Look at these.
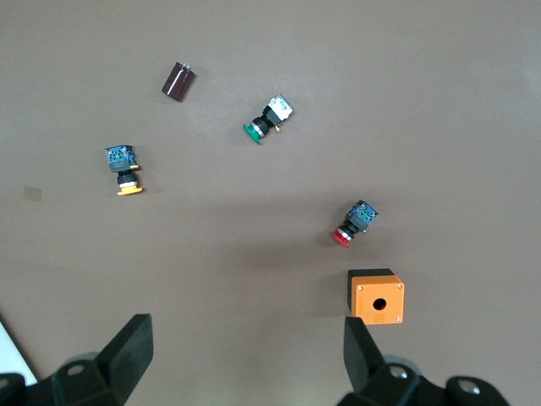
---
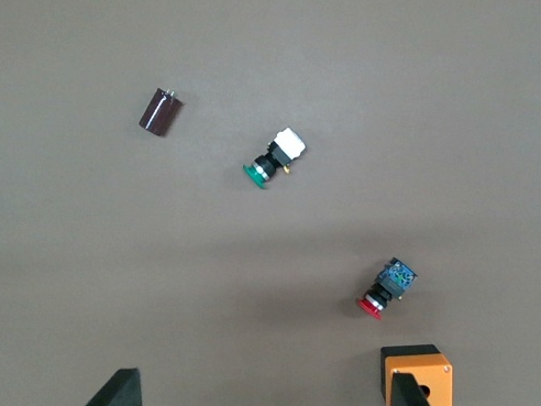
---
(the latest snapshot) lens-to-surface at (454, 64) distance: 52.9cm
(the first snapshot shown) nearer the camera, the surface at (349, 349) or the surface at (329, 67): the surface at (349, 349)
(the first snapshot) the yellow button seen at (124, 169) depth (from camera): 52.0cm
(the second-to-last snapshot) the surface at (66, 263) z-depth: 58.2cm
